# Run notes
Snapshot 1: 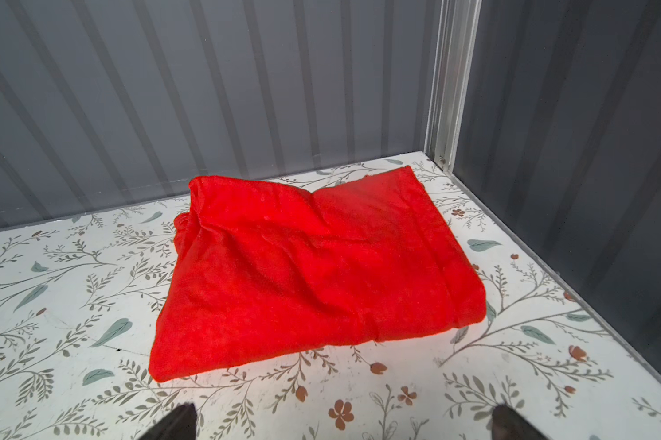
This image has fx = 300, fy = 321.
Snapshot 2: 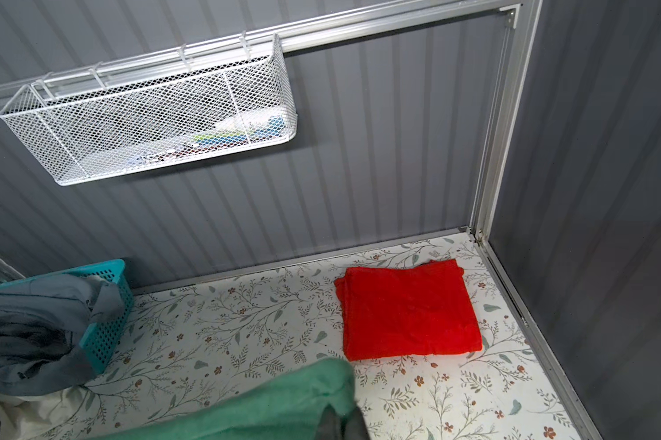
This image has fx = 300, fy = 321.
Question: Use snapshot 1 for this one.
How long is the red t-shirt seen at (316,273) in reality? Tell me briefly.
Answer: 9.4 inches.

